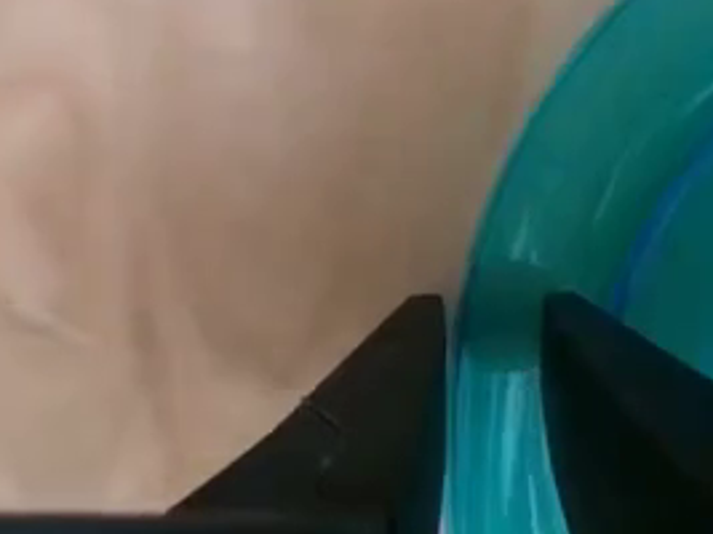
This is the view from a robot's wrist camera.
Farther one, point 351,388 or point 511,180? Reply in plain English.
Point 511,180 is the farther one.
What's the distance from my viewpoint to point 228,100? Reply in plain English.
I'd say 107 millimeters.
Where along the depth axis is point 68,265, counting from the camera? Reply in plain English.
I'd estimate 115 millimeters.
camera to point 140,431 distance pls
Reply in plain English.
About 122 millimeters from the camera.
